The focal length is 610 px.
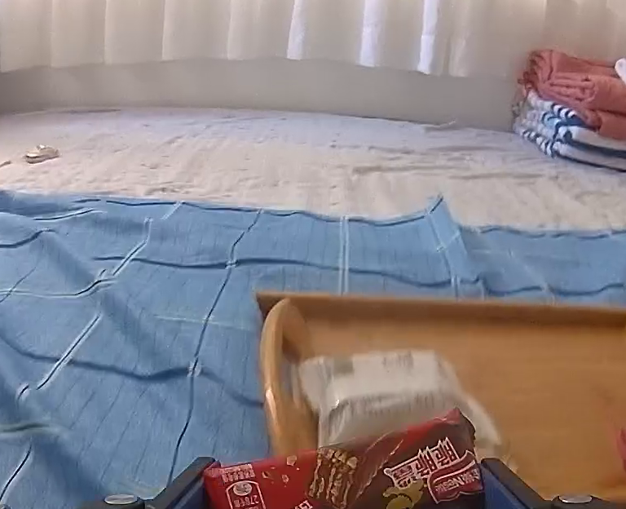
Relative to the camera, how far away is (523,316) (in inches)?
19.78

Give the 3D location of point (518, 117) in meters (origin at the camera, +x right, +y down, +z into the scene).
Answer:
(0.572, -0.398, 1.625)

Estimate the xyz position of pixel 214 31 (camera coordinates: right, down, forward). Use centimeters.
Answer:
(-26.2, -59.2, 152.5)

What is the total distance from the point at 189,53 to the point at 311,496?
156.7 centimetres

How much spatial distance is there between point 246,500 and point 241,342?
0.330 metres

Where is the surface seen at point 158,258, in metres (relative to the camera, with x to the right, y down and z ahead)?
(-0.153, 0.002, 0.592)

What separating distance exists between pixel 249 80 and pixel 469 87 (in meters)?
0.594

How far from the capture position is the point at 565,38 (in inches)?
61.55

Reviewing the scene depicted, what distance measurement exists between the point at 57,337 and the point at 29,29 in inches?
55.00

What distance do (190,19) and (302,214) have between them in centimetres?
98.6

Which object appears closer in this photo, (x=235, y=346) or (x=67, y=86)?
(x=235, y=346)

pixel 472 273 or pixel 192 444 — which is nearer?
pixel 192 444

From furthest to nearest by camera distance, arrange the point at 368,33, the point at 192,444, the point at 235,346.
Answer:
the point at 368,33 → the point at 235,346 → the point at 192,444

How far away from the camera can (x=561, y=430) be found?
364 millimetres

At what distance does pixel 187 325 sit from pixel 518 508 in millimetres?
389

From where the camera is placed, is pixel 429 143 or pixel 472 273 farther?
pixel 429 143

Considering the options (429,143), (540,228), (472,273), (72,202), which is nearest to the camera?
(472,273)

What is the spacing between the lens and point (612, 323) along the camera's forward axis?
0.511 meters

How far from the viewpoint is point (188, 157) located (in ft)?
3.510

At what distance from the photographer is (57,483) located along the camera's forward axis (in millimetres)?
289

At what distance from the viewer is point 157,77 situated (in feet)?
5.149

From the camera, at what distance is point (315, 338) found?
1.507 ft

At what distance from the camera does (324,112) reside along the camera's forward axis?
1.619 meters
